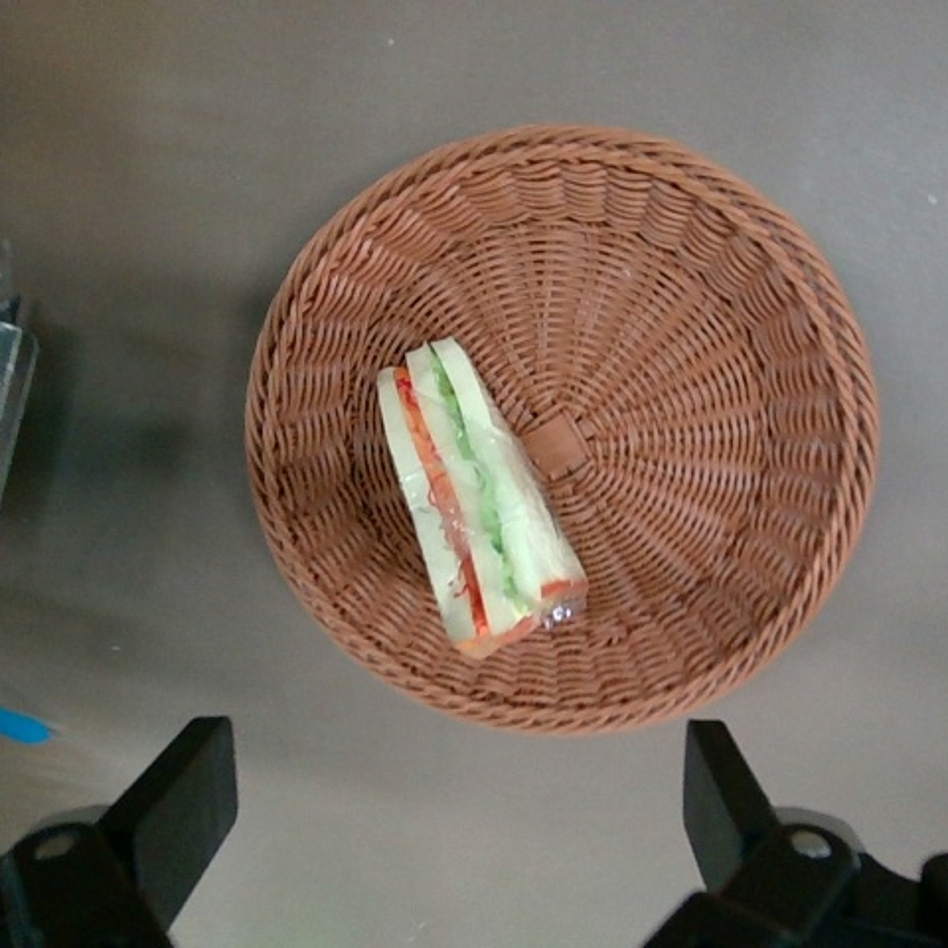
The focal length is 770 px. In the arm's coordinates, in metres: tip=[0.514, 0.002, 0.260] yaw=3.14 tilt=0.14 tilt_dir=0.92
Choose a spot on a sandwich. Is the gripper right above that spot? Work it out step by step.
Sandwich: at (506, 573)
Spot straight below the gripper: (524, 497)
Gap right in the picture ≈ -0.006 m
Gap up in the picture ≈ -0.024 m
Picture right, in the arm's axes = (cos(yaw), sin(yaw)) = (cos(3.14), sin(3.14)) = (-1.000, 0.002)
Picture up, in the arm's axes = (-sin(yaw), cos(yaw)) = (-0.002, -1.000)
Move = gap right × picture right + gap up × picture up = -0.006 × (-1.000, 0.002) + (-0.024) × (-0.002, -1.000) = (0.006, 0.024) m
Goal = tip + move = (0.514, 0.002) + (0.006, 0.024) = (0.520, 0.026) m
Distance to move = √(0.006² + 0.024²) = 0.025 m
Lined up (within 0.02 m)? 0.025 ≥ 0.02, so no
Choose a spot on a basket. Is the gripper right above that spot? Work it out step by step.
Basket: at (656, 326)
Spot straight below the gripper: (524, 497)
Gap right in the picture ≈ 0.060 m
Gap up in the picture ≈ 0.066 m
Picture right, in the arm's axes = (cos(yaw), sin(yaw)) = (cos(3.14), sin(3.14)) = (-1.000, 0.002)
Picture up, in the arm's axes = (-sin(yaw), cos(yaw)) = (-0.002, -1.000)
Move = gap right × picture right + gap up × picture up = 0.060 × (-1.000, 0.002) + 0.066 × (-0.002, -1.000) = (-0.060, -0.066) m
Goal = tip + move = (0.514, 0.002) + (-0.060, -0.066) = (0.454, -0.064) m
Distance to move = √((-0.060)² + (-0.066)²) = 0.089 m
Lined up (within 0.02 m)? 0.089 ≥ 0.02, so no
